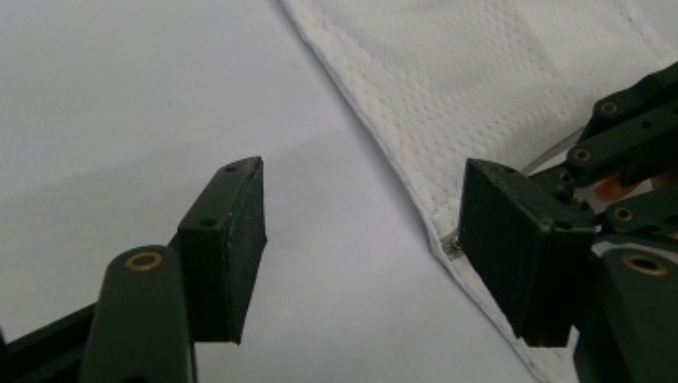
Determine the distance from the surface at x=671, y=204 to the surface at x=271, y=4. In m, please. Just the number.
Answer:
0.174
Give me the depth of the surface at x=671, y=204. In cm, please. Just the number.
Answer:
13.9
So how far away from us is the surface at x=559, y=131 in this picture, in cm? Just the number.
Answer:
22.4
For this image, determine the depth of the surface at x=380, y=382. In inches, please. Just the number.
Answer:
5.6
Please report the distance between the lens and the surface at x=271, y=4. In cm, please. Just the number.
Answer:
18.4
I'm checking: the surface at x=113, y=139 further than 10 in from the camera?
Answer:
No
